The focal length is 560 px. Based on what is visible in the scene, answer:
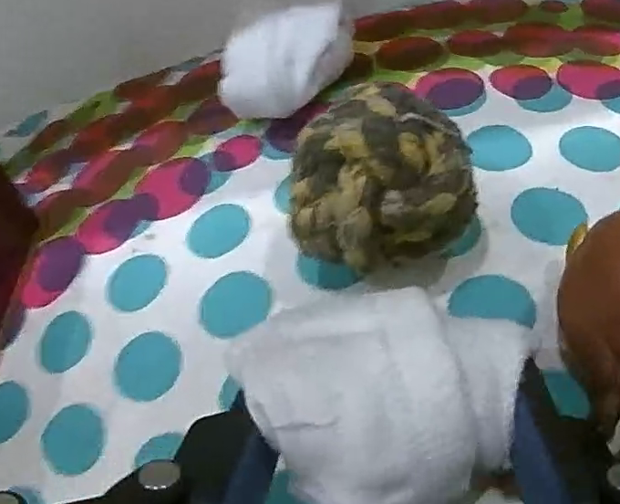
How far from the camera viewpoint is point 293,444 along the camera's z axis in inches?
3.90

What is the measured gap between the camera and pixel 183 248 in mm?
197

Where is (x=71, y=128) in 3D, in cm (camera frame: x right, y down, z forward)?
(-12.9, -6.3, 27.6)

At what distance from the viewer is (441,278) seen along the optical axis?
0.531 ft

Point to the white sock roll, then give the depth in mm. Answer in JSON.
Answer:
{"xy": [385, 410], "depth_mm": 98}

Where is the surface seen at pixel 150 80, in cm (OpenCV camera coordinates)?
(-8.8, -9.0, 28.4)

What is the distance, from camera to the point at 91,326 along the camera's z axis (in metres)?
0.185

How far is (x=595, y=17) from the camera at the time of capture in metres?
0.230

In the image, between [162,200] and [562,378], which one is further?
[162,200]

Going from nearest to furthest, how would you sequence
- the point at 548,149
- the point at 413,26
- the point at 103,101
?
the point at 548,149 < the point at 413,26 < the point at 103,101

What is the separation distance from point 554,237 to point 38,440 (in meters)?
0.176

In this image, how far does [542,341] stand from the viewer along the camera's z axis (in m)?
0.140

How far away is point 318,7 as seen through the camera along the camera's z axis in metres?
0.205

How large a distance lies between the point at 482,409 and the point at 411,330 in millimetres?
21

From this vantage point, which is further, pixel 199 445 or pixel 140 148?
pixel 140 148

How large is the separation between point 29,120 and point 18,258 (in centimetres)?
13.1

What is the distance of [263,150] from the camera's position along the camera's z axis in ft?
0.723

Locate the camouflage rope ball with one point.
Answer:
[385, 191]

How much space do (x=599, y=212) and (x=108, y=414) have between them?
0.166 metres
